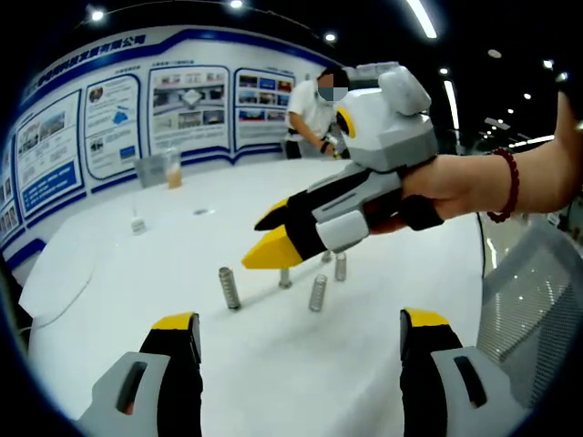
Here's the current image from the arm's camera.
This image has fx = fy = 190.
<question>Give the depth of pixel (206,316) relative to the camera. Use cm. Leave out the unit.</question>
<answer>18.7</answer>
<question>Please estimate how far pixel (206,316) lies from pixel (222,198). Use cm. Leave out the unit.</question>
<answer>44.0</answer>
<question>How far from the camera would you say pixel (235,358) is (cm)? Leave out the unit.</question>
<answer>14.5</answer>
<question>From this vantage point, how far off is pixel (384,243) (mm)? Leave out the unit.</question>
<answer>335</answer>
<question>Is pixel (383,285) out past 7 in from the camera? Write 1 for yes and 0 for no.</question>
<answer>1</answer>
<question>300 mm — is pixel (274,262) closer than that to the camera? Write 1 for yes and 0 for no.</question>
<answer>1</answer>
